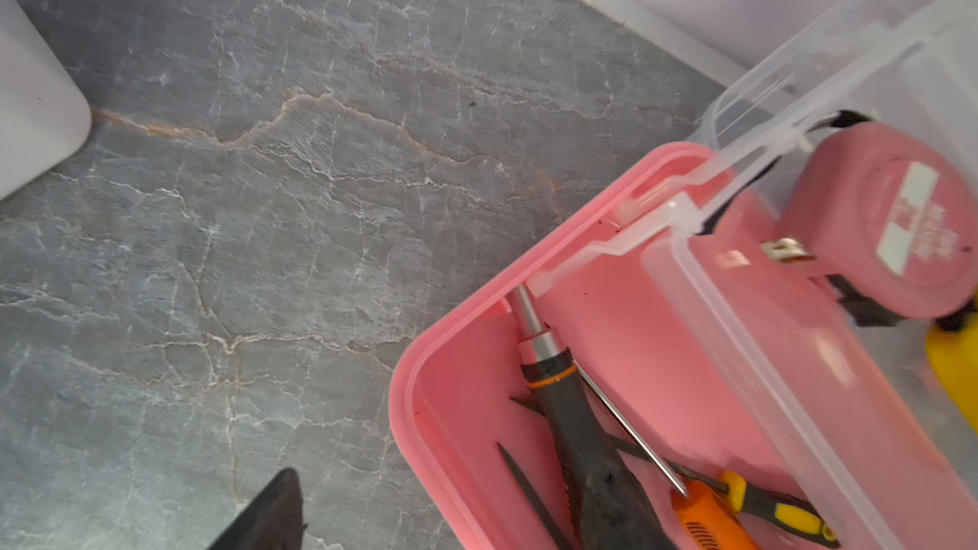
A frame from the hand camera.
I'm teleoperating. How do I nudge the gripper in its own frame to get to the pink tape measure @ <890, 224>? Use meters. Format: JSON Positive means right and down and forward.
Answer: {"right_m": 0.150, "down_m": -0.038, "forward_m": 0.066}
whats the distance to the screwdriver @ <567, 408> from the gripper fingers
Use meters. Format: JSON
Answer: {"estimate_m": 0.108}
